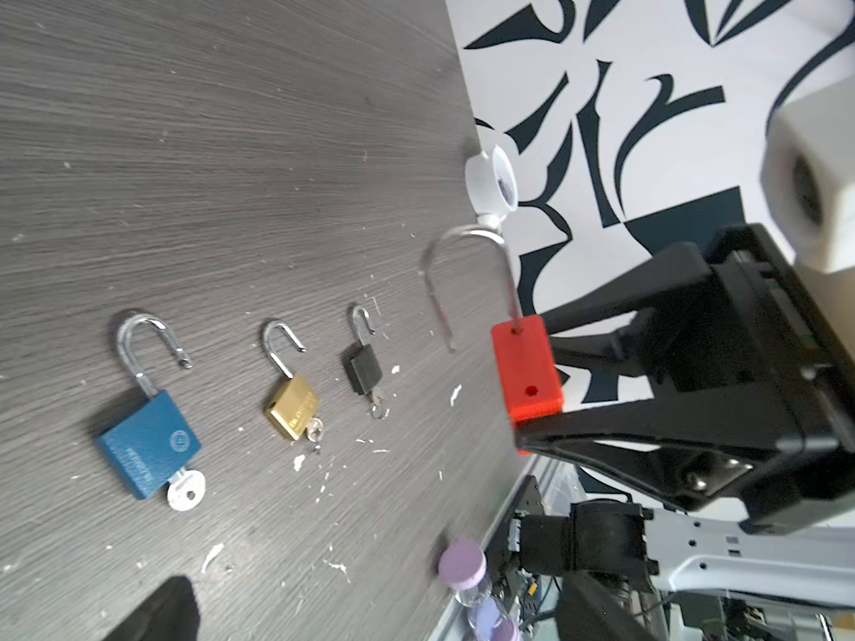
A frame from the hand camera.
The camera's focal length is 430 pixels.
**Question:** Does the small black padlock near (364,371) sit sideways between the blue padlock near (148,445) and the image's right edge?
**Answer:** yes

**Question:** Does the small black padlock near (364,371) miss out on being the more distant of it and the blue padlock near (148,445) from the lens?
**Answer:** no

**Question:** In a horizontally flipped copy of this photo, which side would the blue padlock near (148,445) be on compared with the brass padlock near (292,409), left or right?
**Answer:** right

